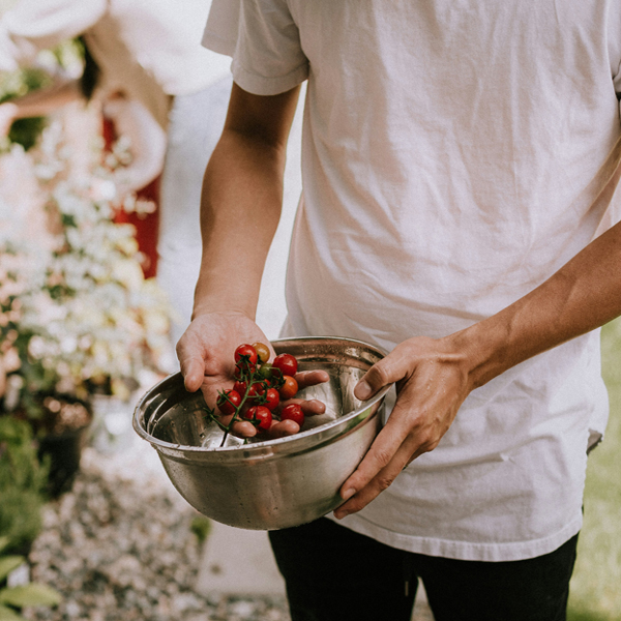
> What's the depth to the plant pot at pixel [62, 457]? Round it.
It's roughly 2.3 metres from the lens.
> What's the depth to the stainless steel bowl at pixel [268, 464]? Round it.
It's roughly 0.9 metres from the lens.
> What's the depth to the bowl rim at pixel [263, 442]? Round it.
It's roughly 0.9 metres from the lens.
> What's the depth to point [71, 335]? Round it.
It's roughly 2.3 metres from the lens.
> What's the depth to point [361, 533]? Round it.
It's roughly 1.2 metres from the lens.
